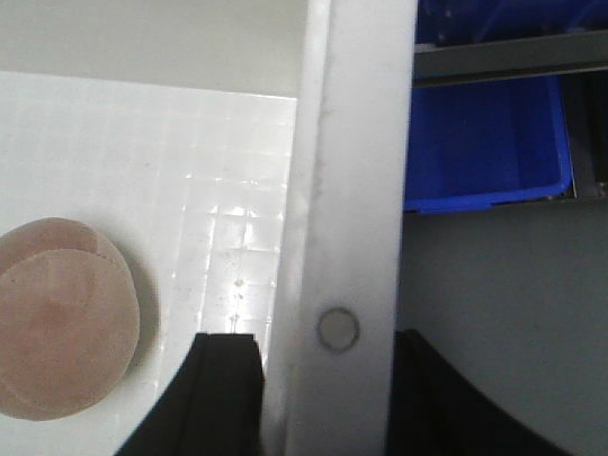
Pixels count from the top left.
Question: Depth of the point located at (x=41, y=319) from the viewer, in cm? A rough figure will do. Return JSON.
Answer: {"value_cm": 30}

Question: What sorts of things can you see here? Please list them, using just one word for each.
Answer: Bowl, bin, gripper, table

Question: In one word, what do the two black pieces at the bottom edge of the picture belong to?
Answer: Gripper

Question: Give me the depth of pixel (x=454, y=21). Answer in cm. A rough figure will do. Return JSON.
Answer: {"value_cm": 44}

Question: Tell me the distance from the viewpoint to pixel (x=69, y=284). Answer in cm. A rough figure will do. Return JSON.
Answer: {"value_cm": 30}

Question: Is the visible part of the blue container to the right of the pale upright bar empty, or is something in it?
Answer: The part that can be seen looks empty.

